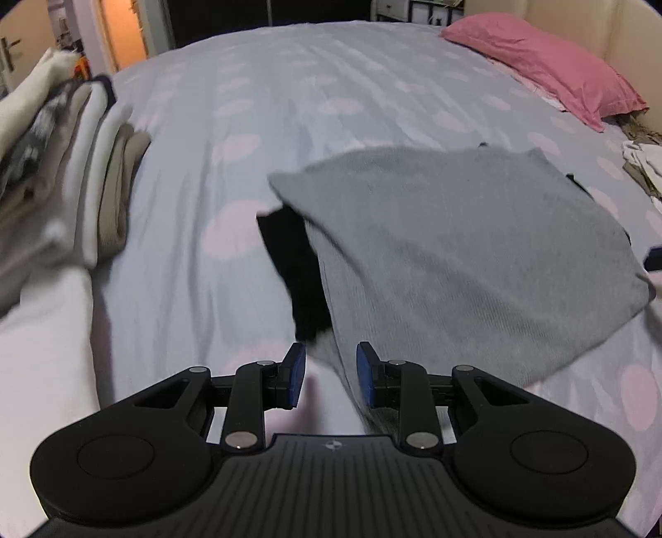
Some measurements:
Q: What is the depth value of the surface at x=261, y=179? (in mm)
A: 324 millimetres
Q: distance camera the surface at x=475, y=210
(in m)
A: 0.291 metres
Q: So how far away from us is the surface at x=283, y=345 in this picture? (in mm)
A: 212 millimetres
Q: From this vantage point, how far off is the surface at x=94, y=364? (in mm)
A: 191 millimetres
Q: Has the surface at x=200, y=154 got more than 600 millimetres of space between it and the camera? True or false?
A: False
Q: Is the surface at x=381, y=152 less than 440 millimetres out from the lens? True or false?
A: True
